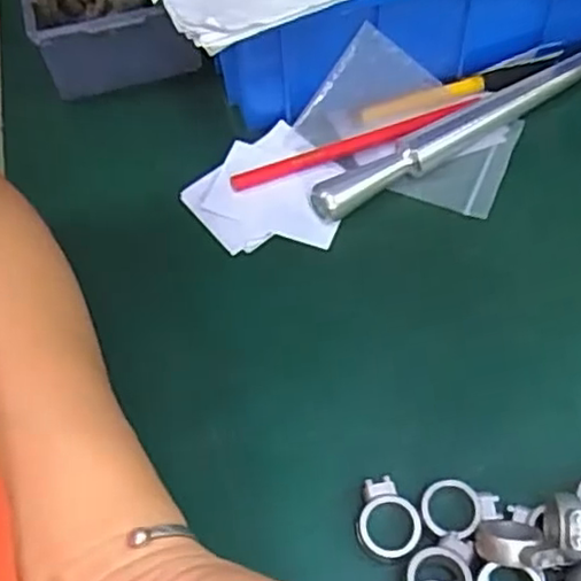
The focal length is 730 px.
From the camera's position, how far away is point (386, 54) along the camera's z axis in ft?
1.33

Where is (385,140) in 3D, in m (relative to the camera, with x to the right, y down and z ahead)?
(0.055, -0.086, 0.416)

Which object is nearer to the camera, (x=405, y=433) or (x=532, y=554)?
(x=532, y=554)

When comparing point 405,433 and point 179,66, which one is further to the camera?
point 179,66

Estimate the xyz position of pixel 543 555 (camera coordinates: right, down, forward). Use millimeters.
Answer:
(95, 99, 268)

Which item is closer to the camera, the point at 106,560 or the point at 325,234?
the point at 106,560

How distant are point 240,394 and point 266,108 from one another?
185mm

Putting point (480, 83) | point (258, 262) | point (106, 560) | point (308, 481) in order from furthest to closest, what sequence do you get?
1. point (480, 83)
2. point (258, 262)
3. point (308, 481)
4. point (106, 560)

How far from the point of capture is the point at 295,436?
328 millimetres

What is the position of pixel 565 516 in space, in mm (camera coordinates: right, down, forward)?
(107, 87, 276)

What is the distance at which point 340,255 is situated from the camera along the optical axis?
390 millimetres

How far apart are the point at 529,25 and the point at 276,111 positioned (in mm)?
159

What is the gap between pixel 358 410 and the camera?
337 millimetres

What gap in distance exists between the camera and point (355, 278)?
381 mm

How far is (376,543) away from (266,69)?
0.27m

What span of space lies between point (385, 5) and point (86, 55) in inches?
6.89

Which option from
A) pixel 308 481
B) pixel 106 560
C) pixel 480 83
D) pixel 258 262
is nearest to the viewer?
pixel 106 560

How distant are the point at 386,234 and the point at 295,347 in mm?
86

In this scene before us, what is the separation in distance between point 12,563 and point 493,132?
32.8 cm

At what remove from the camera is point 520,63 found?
0.43 m

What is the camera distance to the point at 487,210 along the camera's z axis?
397 mm

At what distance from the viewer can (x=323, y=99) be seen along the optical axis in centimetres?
41.0

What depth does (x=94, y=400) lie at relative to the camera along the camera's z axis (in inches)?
10.89
